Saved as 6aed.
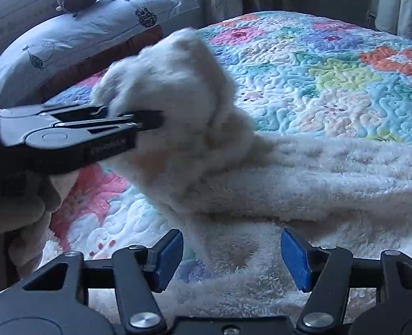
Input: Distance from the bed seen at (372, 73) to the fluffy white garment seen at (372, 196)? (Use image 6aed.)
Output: 14.4 inches
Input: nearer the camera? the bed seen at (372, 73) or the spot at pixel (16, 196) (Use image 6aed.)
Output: the spot at pixel (16, 196)
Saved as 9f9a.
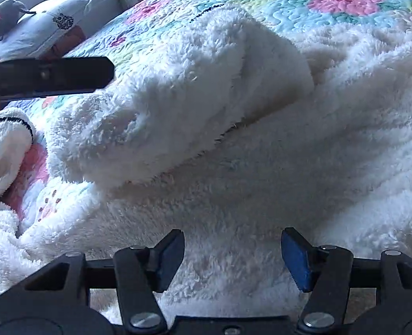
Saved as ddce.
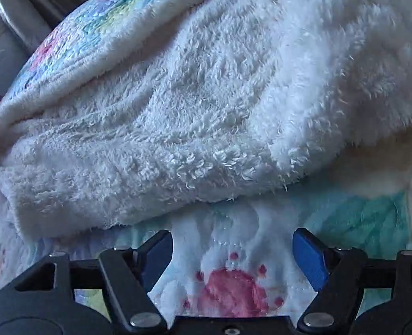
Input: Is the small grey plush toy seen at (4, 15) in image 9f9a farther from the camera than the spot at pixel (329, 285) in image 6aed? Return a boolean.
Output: true
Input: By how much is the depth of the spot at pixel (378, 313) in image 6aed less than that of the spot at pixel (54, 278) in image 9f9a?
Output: 1.1 inches
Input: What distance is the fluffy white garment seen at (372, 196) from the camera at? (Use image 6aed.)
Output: 9.7 inches
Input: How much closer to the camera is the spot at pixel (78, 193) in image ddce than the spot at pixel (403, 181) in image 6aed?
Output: 1.9 inches
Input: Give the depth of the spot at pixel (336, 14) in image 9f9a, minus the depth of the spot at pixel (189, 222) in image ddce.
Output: 8.4 inches
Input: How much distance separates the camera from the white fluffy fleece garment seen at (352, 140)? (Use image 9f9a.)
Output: 7.5 inches
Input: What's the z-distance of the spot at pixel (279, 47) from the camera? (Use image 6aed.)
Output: 25.5 inches
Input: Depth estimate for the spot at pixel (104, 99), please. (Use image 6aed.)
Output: 10.1 inches
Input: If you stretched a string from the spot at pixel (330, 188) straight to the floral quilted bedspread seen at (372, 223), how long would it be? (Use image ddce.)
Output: 1.3 inches
